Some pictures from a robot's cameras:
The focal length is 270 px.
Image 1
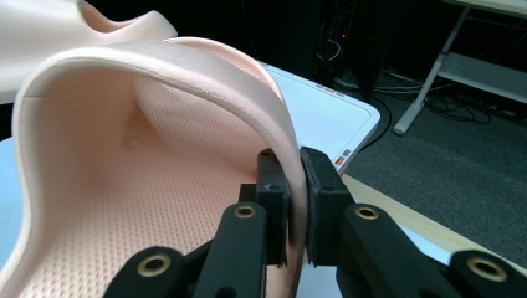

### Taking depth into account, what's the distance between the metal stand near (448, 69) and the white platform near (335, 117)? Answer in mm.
1732 mm

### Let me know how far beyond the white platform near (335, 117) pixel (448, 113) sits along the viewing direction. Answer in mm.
1492 mm

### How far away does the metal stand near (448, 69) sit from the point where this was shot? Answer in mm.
1602 mm

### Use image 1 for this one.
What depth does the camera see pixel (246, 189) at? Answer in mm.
91 mm

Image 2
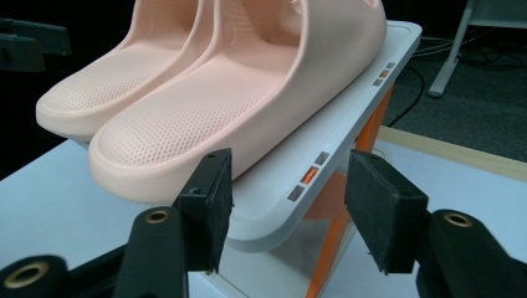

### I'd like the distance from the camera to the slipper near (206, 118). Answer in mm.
137 mm

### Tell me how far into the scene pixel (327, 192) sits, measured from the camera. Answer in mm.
175 mm

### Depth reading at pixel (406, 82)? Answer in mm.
1621 mm

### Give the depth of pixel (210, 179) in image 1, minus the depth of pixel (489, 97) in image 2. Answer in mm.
-1235 mm

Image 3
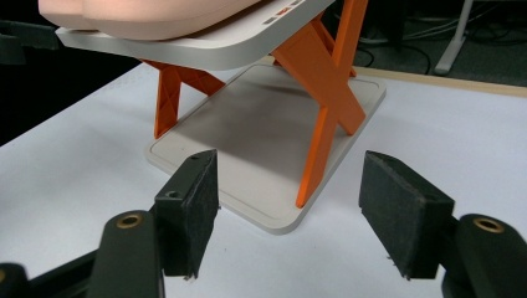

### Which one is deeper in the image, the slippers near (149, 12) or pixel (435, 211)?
the slippers near (149, 12)

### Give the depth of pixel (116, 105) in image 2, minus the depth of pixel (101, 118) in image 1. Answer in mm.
46 mm

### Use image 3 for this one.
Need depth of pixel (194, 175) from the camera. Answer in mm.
82 mm

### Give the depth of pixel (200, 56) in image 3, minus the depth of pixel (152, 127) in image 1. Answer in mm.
-36 mm

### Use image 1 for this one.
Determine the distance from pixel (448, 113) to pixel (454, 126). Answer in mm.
131 mm

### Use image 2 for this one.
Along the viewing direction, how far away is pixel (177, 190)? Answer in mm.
121 mm

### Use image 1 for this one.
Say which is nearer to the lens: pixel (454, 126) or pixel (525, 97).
pixel (525, 97)

